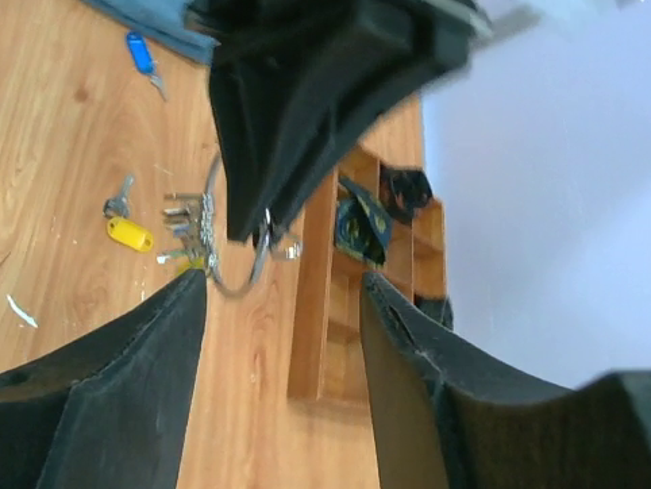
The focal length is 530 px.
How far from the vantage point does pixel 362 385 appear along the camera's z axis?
637 mm

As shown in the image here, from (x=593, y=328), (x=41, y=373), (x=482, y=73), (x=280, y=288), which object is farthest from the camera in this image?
(x=482, y=73)

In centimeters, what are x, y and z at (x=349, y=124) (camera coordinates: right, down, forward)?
(0.9, -4.5, 19.8)

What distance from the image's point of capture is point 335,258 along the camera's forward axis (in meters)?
0.657

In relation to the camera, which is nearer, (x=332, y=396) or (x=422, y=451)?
(x=422, y=451)

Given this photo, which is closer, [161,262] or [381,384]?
[381,384]

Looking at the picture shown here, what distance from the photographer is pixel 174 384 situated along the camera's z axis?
0.113 m

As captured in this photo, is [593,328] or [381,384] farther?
[593,328]

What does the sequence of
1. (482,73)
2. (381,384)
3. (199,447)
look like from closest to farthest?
(381,384) → (199,447) → (482,73)

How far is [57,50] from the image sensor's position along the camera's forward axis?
47.1cm

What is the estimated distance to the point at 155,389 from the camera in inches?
3.90

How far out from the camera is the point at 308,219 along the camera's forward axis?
2.201 ft

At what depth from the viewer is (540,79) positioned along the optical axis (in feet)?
2.811

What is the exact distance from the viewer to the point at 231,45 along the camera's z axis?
20.6 centimetres

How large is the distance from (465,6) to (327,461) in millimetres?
553

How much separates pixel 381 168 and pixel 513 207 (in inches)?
9.26

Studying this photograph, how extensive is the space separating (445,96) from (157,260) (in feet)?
2.229

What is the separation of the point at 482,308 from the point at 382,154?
0.286 meters

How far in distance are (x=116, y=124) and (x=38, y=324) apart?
0.203 meters

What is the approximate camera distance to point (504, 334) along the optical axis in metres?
0.791

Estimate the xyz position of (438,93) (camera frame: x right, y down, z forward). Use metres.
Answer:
(0.214, -0.287, 0.994)

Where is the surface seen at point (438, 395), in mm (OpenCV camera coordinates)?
(14, 19, 69)

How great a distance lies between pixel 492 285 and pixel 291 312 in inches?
14.04
